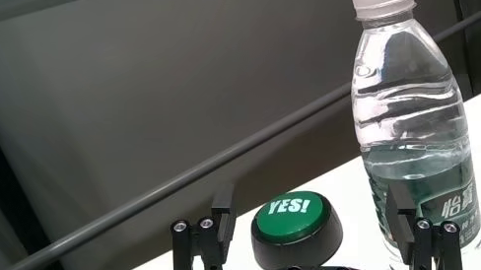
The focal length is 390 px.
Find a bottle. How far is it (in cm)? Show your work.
Pixel: (407, 103)
Edge pixels: (363, 162), (468, 142)
Apparent size = sqrt((468 - 363)**2 + (162 - 142)**2) = 107 px
Physical size ~ 5.8 cm
Depth = focal length * physical size / apparent size = 390 * 5.8 / 107 = 21.1 cm
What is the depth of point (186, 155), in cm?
82.6
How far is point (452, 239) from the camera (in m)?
0.134
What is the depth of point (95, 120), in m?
0.722
